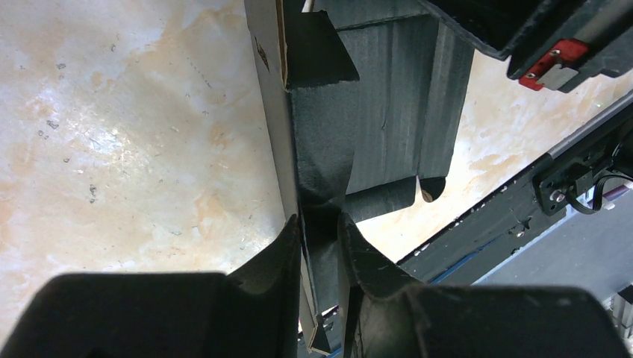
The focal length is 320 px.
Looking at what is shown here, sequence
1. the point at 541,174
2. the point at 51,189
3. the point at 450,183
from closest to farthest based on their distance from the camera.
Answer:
the point at 51,189, the point at 450,183, the point at 541,174

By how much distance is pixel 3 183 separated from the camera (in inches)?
6.05

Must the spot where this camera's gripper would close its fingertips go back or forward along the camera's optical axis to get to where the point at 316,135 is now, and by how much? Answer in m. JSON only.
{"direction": "back", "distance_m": 0.044}

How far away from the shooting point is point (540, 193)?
0.310 m

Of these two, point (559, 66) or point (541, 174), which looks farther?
point (541, 174)

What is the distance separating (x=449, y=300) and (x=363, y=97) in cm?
16.7

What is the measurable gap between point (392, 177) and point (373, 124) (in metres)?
0.049

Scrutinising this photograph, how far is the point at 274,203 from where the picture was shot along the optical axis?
0.217 meters

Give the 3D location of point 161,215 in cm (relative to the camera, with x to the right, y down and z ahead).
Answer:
(-9.6, 2.2, 19.3)

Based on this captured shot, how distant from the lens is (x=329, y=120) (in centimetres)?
10.3

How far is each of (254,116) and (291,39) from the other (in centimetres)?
8.0

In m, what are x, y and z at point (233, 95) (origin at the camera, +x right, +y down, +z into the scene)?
(-0.046, -0.043, 0.168)

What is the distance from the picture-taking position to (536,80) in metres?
0.100

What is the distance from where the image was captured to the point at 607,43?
8.2 centimetres

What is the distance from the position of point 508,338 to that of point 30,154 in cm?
19.8

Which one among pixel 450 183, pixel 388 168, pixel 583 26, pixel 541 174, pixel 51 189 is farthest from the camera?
pixel 541 174

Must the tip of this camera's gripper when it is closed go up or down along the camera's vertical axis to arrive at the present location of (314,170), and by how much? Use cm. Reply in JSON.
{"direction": "up", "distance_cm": 2.2}

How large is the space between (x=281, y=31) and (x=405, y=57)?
0.372 feet

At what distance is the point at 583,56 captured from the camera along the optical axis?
0.290ft

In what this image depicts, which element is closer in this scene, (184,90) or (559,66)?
(559,66)

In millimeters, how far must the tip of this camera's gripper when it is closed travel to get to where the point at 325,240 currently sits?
13

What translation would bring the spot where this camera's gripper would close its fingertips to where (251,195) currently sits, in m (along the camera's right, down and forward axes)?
(-0.045, -0.009, 0.057)

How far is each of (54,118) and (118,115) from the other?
0.026 m

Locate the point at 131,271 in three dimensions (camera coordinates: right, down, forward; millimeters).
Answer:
(-124, 60, 208)

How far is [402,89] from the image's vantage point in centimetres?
19.2

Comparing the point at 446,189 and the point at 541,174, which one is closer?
the point at 446,189

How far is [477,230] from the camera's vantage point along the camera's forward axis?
1.048 ft
